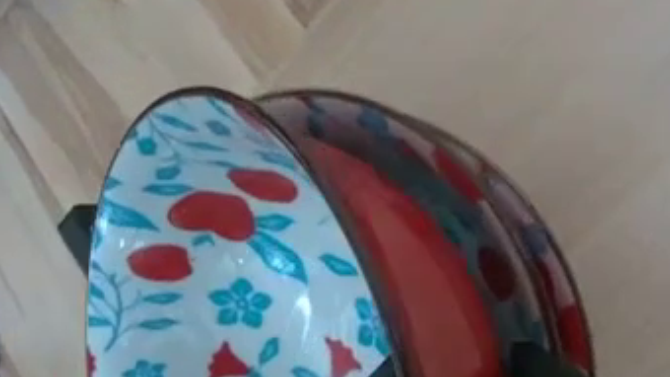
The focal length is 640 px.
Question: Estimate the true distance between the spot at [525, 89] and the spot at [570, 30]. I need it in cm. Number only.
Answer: 2.0

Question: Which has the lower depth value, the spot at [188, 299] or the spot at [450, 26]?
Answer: spot at [188, 299]

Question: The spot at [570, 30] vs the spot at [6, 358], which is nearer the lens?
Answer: spot at [570, 30]

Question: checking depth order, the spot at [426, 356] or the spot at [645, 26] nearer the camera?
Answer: spot at [426, 356]

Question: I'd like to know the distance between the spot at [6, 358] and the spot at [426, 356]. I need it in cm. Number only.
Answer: 51.1

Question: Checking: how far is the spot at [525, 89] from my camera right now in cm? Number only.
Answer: 18.1

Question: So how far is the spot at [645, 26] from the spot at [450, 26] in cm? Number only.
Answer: 5.5

